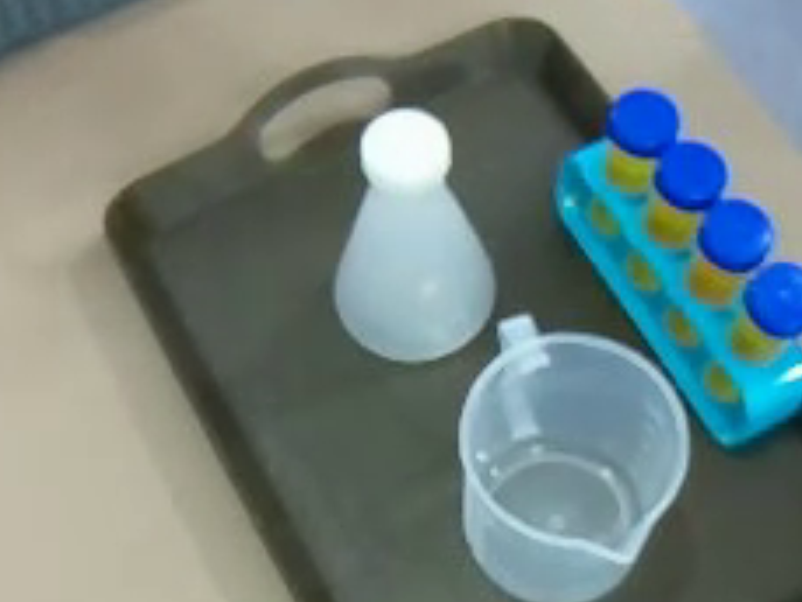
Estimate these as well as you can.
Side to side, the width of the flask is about 6.7 centimeters.
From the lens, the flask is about 58.7 centimeters away.
